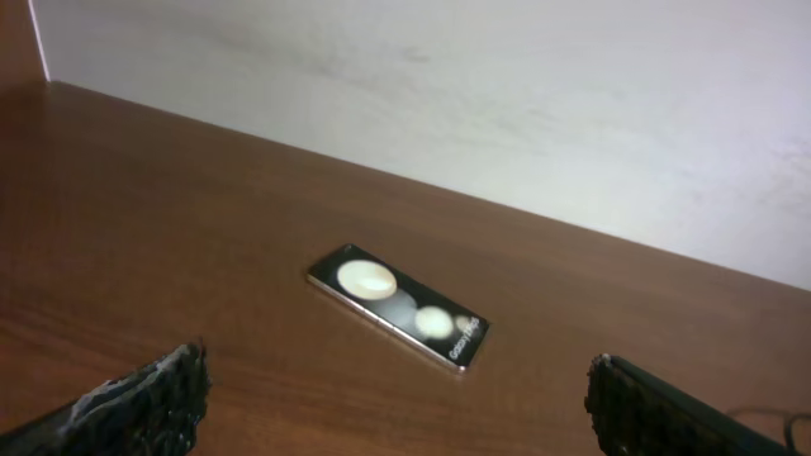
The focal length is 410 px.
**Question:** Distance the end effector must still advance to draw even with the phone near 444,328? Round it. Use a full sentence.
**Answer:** Only counting the approach direction, the phone near 444,328 is forward of the fingertip plane by 21 cm.

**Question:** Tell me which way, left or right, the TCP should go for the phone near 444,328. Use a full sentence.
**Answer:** To bring the tool in line with the phone near 444,328, nudge it right.

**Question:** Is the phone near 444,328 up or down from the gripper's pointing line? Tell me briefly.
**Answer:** Shift down.

